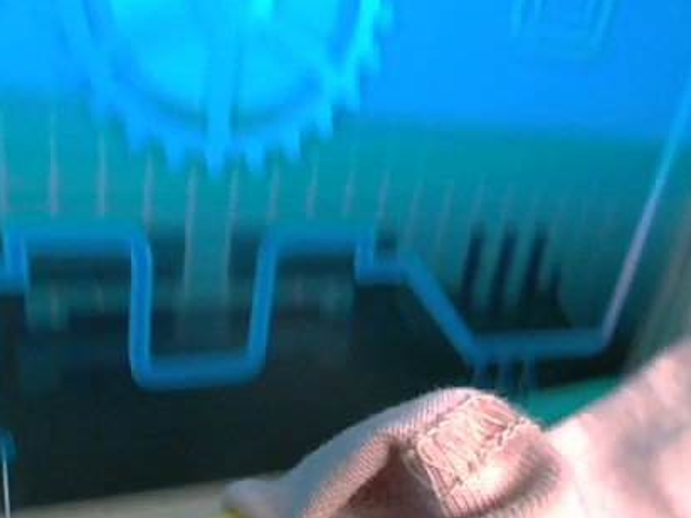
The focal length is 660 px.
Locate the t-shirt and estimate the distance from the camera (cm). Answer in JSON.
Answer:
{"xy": [444, 485], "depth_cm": 6.9}

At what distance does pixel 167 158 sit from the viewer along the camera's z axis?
0.536 meters

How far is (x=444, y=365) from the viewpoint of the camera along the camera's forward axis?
0.756 meters

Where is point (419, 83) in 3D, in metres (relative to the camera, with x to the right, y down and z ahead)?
(0.066, -0.160, 0.613)

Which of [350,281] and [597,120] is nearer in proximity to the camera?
[350,281]

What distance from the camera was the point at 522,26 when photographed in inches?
25.10

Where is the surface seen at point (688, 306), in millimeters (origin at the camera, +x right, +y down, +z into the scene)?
(426, 61, 845)

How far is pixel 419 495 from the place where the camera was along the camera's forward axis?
0.072m

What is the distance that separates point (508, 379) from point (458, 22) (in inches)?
16.68

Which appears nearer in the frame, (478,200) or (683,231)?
(478,200)

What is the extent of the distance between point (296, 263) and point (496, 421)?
555 mm

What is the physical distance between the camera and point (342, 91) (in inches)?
22.95

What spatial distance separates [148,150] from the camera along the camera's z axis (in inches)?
20.74

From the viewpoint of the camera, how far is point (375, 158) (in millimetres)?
621

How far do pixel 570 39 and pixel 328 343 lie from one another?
1.256 ft

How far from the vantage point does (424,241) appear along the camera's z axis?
0.680 m

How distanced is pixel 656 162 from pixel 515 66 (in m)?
0.240
